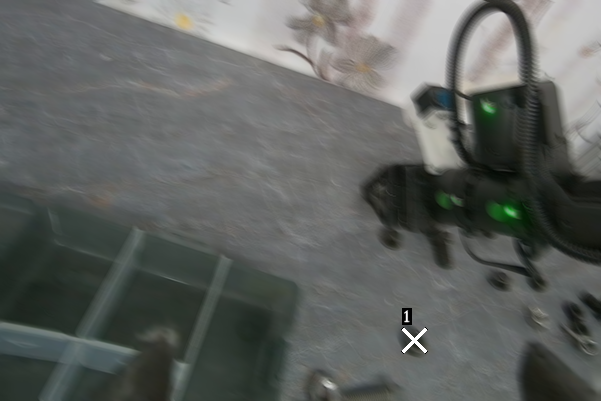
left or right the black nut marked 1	right
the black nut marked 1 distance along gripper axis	18.0 centimetres
